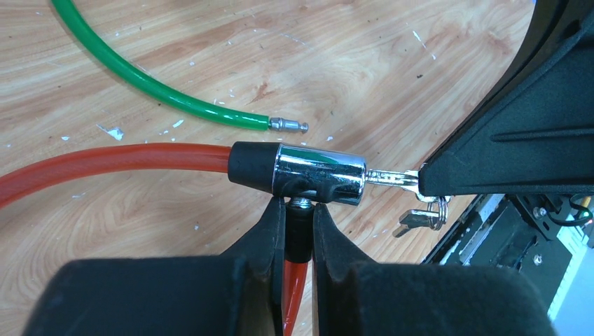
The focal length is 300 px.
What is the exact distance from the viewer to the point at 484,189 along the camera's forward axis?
0.426 feet

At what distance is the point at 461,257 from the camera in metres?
0.285

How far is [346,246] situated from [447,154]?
0.071m

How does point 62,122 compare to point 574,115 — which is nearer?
point 574,115

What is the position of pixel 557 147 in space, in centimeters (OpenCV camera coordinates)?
(10.5, -1.0, 12.3)

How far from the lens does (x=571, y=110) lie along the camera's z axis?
120mm

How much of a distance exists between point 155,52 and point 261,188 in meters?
0.170

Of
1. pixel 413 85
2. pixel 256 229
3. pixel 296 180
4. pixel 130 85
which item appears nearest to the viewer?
pixel 256 229

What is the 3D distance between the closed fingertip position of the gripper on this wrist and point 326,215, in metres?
0.030

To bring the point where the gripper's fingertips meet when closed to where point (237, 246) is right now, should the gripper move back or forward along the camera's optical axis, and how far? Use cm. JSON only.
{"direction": "back", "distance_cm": 6.1}

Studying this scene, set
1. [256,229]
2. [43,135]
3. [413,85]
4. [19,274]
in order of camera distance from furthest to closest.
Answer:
1. [413,85]
2. [43,135]
3. [19,274]
4. [256,229]

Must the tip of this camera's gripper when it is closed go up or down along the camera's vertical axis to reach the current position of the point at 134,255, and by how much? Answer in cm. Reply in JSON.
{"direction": "down", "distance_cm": 3.5}

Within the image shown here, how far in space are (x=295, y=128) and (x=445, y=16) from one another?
0.939ft

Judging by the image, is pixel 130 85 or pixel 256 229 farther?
pixel 130 85

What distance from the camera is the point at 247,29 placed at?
0.270 m

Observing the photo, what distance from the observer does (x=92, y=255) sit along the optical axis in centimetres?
18.3

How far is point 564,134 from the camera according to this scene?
11.8cm

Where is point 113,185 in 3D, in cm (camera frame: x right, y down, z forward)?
(-12.5, 1.0, 19.7)

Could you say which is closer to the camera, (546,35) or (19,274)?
(546,35)

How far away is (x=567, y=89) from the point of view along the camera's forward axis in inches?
4.69

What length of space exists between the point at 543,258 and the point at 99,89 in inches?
17.38

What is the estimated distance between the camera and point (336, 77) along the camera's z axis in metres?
0.291

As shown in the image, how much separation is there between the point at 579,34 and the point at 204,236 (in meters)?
0.218

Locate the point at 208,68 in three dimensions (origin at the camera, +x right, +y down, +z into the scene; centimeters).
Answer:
(-7.7, -8.3, 24.5)

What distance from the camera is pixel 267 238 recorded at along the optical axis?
95 millimetres

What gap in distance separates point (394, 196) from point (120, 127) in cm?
22.7

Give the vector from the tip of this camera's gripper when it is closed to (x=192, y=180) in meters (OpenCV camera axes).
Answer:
(-0.078, -0.012, 0.067)
